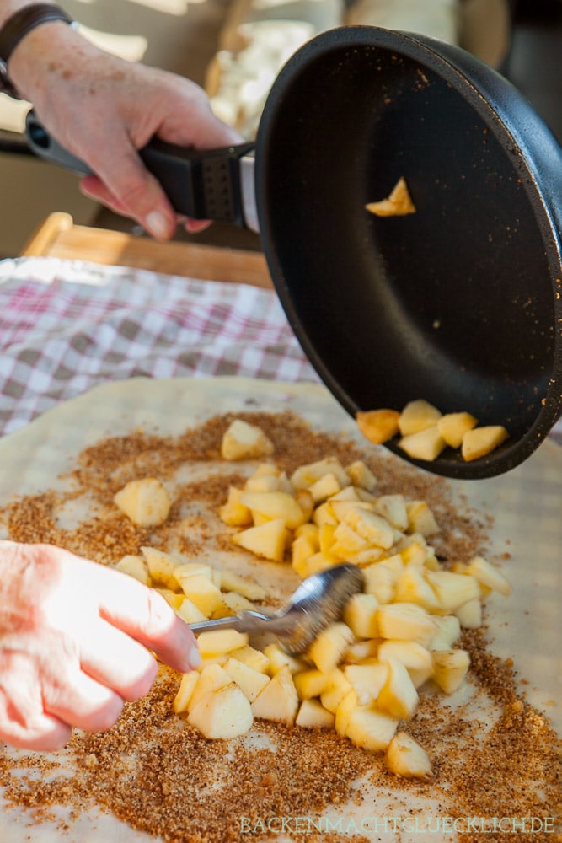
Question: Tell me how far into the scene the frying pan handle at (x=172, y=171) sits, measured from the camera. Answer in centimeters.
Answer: 94.7 centimeters.

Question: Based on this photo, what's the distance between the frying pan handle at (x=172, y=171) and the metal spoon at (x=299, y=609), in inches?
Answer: 13.0 inches.

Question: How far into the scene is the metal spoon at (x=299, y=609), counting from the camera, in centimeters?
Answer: 82.9 centimeters.

